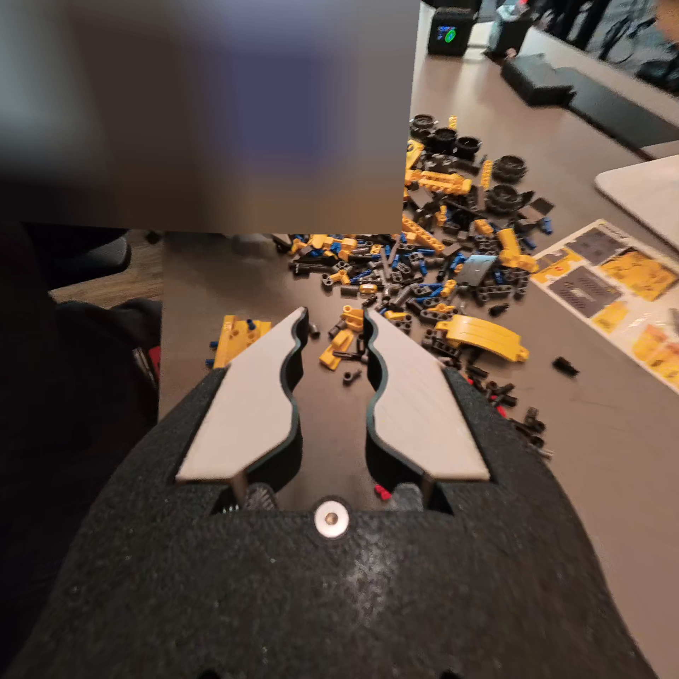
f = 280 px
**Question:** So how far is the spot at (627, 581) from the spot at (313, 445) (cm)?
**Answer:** approximately 18.8cm

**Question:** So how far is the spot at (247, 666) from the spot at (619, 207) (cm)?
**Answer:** approximately 46.3cm

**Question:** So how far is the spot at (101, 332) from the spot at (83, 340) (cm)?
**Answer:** approximately 2.6cm

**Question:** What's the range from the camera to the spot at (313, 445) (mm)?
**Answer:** approximately 193mm

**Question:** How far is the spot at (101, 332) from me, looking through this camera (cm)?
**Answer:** approximately 29.4cm

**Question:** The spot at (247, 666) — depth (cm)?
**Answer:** approximately 3.7cm

